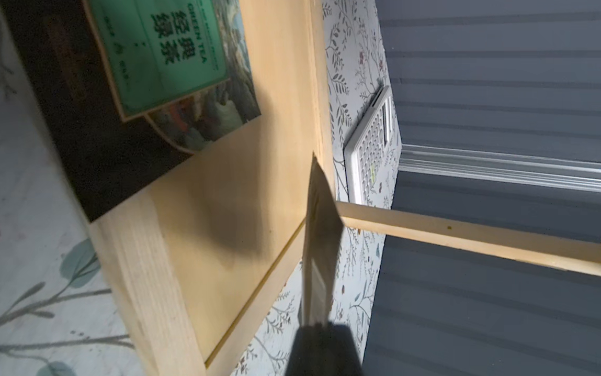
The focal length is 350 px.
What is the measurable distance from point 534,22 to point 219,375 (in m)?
0.480

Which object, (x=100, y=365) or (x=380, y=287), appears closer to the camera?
(x=100, y=365)

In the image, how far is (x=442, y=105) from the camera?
0.578 metres

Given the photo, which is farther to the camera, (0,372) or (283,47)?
(283,47)

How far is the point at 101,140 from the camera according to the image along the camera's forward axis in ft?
0.331

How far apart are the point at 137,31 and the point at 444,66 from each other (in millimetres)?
499

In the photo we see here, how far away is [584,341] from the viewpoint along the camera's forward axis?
52.1cm

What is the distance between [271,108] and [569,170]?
0.642m

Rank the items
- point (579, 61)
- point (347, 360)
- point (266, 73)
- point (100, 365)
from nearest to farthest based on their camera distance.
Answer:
1. point (347, 360)
2. point (100, 365)
3. point (266, 73)
4. point (579, 61)

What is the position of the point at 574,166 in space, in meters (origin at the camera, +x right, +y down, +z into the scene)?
(0.481, -0.036, 0.593)

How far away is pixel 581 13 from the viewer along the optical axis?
14.67 inches

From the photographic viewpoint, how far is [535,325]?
54.6cm

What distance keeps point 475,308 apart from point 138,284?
0.589m

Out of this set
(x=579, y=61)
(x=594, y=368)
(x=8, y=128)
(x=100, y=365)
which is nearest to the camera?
(x=8, y=128)

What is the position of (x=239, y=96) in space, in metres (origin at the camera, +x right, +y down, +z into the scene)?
(-0.027, -0.038, 0.153)

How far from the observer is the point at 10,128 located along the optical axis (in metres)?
0.107

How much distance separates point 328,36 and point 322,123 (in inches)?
3.74

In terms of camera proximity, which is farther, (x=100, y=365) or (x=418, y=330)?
(x=418, y=330)

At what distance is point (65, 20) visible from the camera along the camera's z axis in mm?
88

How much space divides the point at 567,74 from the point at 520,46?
0.080 m

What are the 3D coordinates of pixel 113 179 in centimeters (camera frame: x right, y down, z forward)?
(-5.4, -0.3, 10.5)

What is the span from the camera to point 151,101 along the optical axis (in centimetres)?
11.2

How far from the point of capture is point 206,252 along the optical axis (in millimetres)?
154
